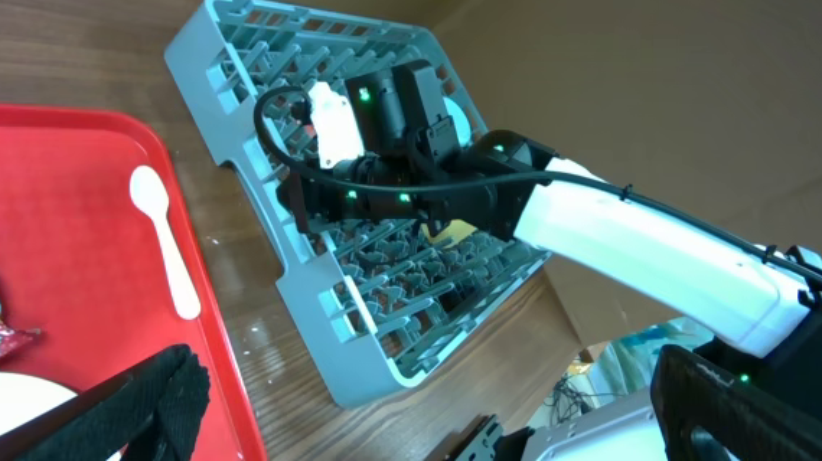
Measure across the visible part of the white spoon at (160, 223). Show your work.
Actual span ≈ 15.6 cm
Endpoints: (138, 168), (197, 315)
Apparent span = √((197 - 138)² + (315 - 168)²) = 158 px
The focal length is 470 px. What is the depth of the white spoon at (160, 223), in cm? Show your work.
Depth = focal length · actual span / apparent span = 470 · 15.6 / 158 = 46.4 cm
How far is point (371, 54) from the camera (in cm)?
74.2
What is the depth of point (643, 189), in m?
0.884
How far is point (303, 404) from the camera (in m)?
0.489
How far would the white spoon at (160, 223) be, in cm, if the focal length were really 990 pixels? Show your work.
Depth = focal length · actual span / apparent span = 990 · 15.6 / 158 = 97.7 cm
